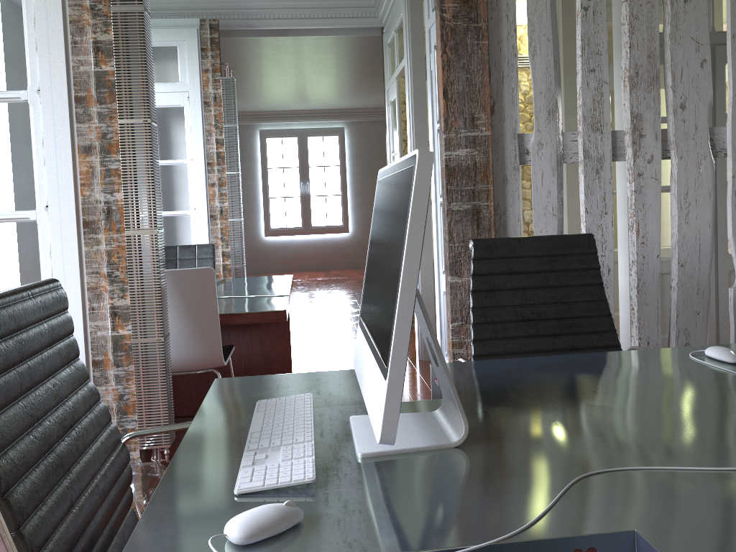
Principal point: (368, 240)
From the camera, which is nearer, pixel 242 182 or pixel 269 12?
pixel 269 12

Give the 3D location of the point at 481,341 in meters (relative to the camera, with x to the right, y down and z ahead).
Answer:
(0.36, 0.32, 2.00)

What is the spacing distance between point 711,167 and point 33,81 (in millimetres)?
2559

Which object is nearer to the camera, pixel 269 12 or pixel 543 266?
pixel 543 266

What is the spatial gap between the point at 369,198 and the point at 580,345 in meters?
10.2

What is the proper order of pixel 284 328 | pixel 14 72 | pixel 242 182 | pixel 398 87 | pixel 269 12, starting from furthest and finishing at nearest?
pixel 242 182, pixel 269 12, pixel 398 87, pixel 284 328, pixel 14 72

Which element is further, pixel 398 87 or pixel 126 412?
pixel 398 87

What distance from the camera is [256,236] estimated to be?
39.2 ft

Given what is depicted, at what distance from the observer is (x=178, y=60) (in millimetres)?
5338

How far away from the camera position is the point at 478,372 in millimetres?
1524

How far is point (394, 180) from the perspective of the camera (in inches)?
42.1

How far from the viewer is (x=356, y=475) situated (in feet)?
3.17

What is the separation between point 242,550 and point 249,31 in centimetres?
576

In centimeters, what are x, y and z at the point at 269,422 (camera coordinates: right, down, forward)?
(-19, 34, 119)

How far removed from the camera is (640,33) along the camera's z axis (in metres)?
2.42

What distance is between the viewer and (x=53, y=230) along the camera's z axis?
7.55ft

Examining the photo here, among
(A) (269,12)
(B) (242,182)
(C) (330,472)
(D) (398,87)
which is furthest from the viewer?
(B) (242,182)

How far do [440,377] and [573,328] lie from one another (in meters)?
1.03

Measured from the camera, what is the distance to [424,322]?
3.59 feet

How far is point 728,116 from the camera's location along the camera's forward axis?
2484 mm

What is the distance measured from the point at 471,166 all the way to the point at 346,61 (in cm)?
608

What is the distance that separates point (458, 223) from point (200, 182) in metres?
3.53

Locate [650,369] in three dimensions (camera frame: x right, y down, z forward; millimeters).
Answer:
(662, 301, 1489)
